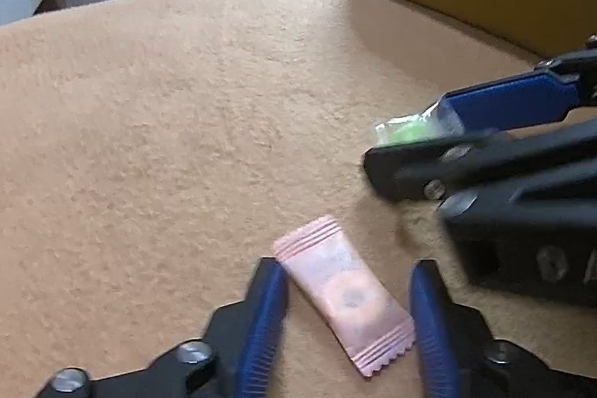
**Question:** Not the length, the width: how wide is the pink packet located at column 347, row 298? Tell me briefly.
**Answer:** 0.020 m or so.

